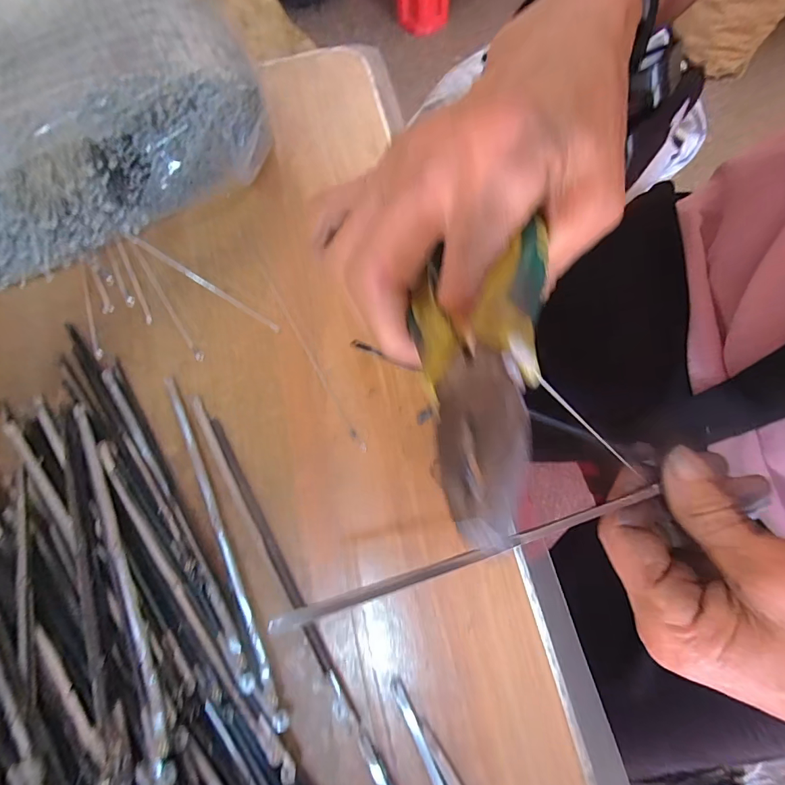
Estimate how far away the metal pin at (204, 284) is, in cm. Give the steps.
Endpoints: (130, 236), (279, 330)
Actual size ≈ 10.6 cm
Size in the image = √((279 - 130)² + (330 - 236)²) = 176 px
Focal length ≈ 400 px
Distance from the camera = focal length × actual size / size in the image = 400 × 10.6 / 176 = 24.1 cm
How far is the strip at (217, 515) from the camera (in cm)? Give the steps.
Endpoints: (170, 378), (269, 685)
Actual size ≈ 17.3 cm
Size in the image = √((269 - 170)² + (685 - 378)²) = 323 px
Distance from the camera = focal length × actual size / size in the image = 400 × 17.3 / 323 = 21.4 cm
